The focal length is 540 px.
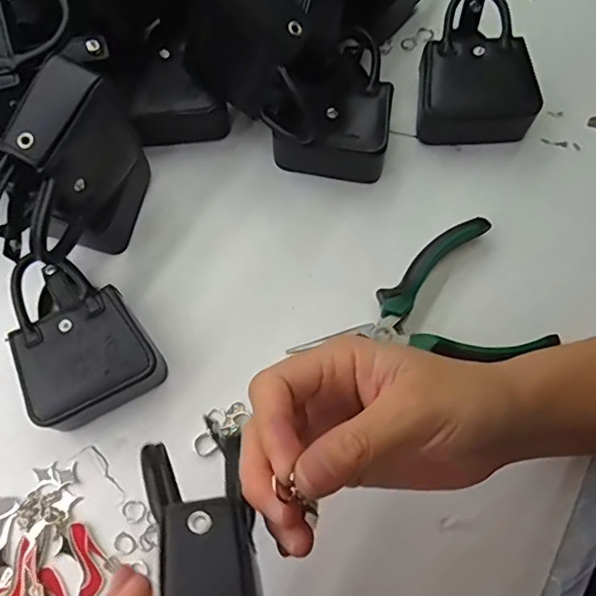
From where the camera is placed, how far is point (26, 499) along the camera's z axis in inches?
12.03

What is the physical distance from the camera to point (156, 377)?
330 millimetres

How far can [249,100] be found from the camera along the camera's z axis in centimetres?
36.1

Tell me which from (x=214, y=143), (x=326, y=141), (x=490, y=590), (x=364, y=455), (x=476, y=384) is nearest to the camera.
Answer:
(x=364, y=455)

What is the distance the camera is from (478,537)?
29.5 cm

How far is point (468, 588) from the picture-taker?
0.941 ft

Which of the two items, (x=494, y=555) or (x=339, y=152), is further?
(x=339, y=152)

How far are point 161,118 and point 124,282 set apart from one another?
11.5cm

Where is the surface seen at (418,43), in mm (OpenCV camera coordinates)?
(92, -193, 435)

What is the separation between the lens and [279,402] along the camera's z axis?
0.198 meters

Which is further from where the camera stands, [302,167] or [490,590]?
[302,167]

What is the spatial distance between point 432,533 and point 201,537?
6.64 inches

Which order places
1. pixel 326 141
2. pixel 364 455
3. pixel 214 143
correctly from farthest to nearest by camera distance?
pixel 214 143, pixel 326 141, pixel 364 455

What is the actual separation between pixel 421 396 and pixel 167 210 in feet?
0.832

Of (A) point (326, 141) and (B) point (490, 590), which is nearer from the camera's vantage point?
(B) point (490, 590)

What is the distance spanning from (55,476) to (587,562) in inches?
12.04

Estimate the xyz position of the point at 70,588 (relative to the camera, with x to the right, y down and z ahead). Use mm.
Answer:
(-128, 163, 287)

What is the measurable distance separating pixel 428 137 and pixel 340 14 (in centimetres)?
10.0

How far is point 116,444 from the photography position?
0.320m

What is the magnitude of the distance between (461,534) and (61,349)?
0.251 meters

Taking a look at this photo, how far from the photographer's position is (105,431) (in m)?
0.324

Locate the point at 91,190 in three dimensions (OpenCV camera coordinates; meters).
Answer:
(-0.121, -0.062, 0.318)

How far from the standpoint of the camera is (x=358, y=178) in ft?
1.253
